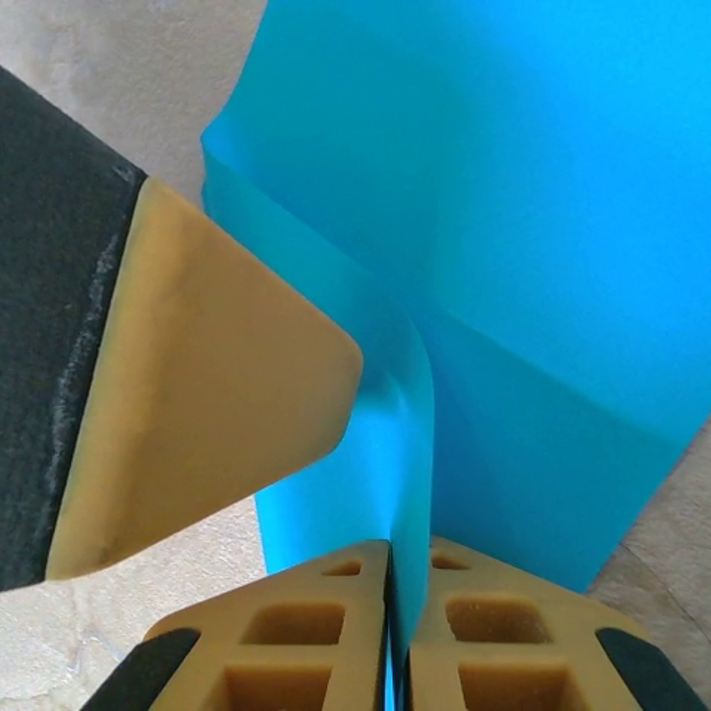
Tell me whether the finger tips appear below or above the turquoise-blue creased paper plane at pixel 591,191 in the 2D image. In the 2D image, the finger tips are below the turquoise-blue creased paper plane at pixel 591,191.
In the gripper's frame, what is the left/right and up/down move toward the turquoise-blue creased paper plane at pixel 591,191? The gripper should go 2.5 centimetres right and 5.7 centimetres up.
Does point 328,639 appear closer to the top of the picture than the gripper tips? No.
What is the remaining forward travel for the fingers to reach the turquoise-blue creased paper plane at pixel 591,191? 1.0 centimetres along the approach axis.
